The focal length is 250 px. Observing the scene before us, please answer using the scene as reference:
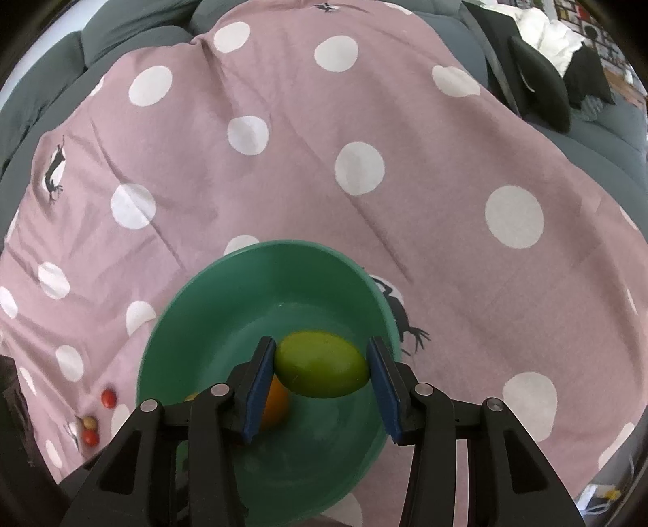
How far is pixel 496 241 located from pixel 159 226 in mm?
420

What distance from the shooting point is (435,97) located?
0.224 m

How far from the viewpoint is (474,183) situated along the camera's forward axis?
224 millimetres

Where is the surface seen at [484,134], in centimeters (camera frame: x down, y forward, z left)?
(-16.2, 20.5, -18.3)

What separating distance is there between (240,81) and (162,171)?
0.594 ft

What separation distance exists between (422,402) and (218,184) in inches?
14.04

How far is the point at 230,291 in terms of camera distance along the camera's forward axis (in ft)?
0.732

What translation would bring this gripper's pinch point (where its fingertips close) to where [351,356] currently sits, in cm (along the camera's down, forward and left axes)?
(-0.2, -2.5, -1.1)

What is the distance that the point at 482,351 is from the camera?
186mm

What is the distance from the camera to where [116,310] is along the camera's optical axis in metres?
0.302

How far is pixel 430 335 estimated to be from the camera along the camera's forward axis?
213 mm

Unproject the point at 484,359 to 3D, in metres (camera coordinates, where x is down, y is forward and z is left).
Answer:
(0.073, 0.181, -0.145)

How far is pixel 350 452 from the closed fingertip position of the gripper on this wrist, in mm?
88

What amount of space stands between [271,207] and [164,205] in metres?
0.155

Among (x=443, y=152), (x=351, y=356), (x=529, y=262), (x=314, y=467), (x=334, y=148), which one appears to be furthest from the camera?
(x=334, y=148)

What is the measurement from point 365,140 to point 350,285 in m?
0.207

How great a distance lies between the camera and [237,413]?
6.9 centimetres

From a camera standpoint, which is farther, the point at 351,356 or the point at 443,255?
the point at 443,255

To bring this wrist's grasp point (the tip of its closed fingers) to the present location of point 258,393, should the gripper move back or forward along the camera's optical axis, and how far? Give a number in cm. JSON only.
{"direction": "back", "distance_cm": 4.8}

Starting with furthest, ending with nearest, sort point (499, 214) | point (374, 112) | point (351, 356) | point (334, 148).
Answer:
point (334, 148), point (374, 112), point (499, 214), point (351, 356)

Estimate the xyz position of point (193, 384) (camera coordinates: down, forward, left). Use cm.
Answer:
(10.3, 20.3, 12.5)

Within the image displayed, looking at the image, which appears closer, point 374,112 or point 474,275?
point 474,275

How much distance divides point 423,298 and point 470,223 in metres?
0.095

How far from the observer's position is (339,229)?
11.92 inches

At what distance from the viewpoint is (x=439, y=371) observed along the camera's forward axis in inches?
7.47

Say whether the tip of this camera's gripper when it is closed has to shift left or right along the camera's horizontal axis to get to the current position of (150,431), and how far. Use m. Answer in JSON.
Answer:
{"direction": "left", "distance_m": 0.054}

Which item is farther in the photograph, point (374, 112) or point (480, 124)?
point (374, 112)
